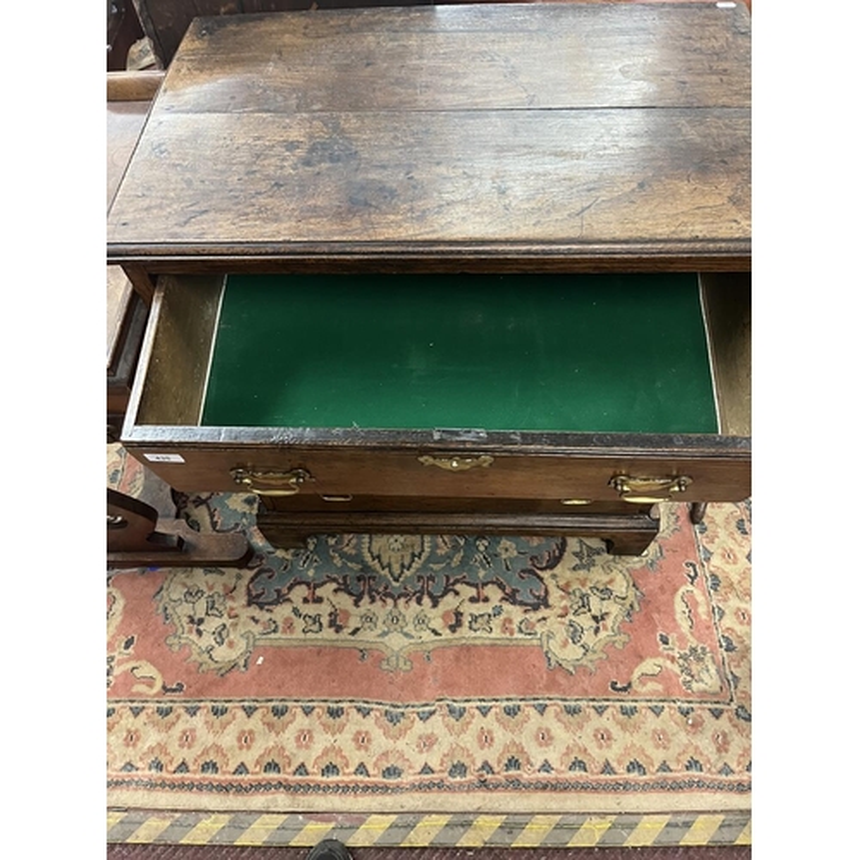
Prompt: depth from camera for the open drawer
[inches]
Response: 44.6

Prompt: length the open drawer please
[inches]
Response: 33.1

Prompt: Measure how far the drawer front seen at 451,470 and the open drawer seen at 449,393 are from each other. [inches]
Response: 7.1

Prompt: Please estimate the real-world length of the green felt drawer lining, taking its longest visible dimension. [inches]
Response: 27.5

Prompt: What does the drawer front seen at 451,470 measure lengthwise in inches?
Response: 29.1

